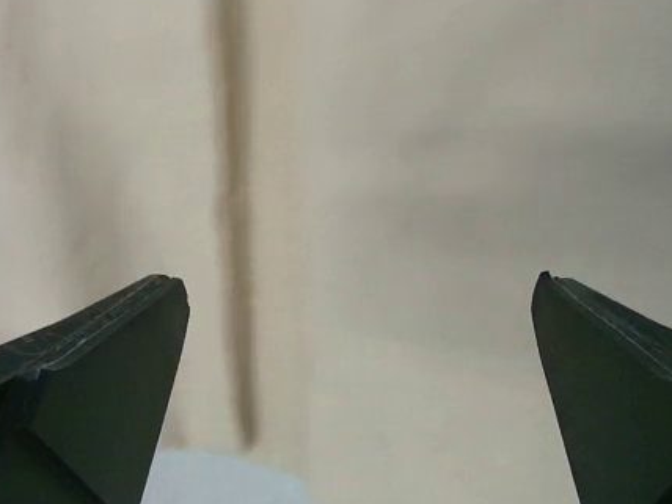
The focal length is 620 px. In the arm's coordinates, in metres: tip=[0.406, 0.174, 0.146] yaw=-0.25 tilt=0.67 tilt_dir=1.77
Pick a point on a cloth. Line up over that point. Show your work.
Cloth: at (584, 49)
Going straight down, the gripper lands at: (453, 166)
Gap right in the picture: about 0.051 m
Gap up in the picture: about 0.052 m
Picture right, in the arm's axes = (cos(yaw), sin(yaw)) = (cos(-0.25), sin(-0.25)) = (0.969, -0.247)
Picture up, in the arm's axes = (-sin(yaw), cos(yaw)) = (0.247, 0.969)
Move = gap right * picture right + gap up * picture up = 0.051 * (0.969, -0.247) + 0.052 * (0.247, 0.969) = (0.062, 0.038) m
Goal = tip + move = (0.406, 0.174) + (0.062, 0.038) = (0.468, 0.212) m
Distance to move = sqrt(0.062^2 + 0.038^2) = 0.073 m
Lined up before the move (within 0.02 m)? 0.073 >= 0.02, so no
